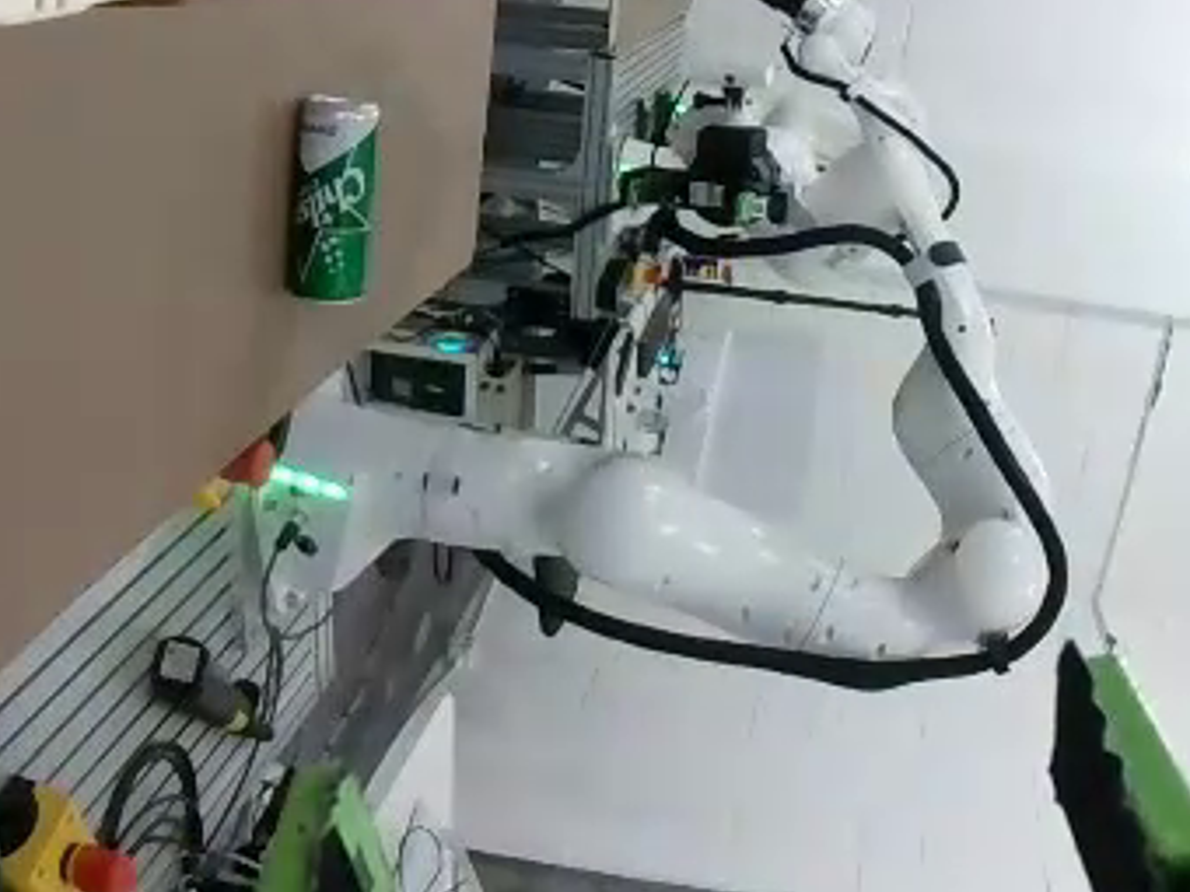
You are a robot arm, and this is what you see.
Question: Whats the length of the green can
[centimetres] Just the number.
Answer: 13.2

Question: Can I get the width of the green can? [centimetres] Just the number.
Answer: 5.6

